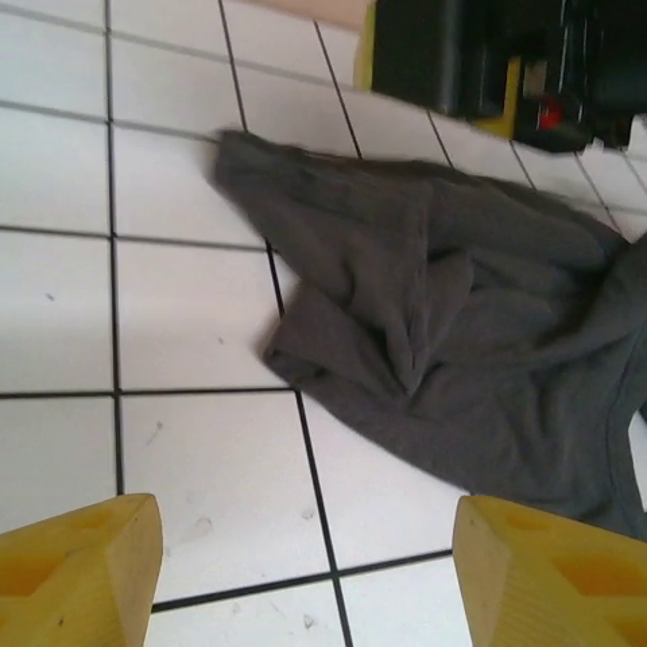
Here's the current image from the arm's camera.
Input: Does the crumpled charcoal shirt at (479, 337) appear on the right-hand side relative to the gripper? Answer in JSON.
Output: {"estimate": true}
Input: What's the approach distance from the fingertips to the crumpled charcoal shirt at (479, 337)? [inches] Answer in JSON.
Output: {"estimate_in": 10.6}
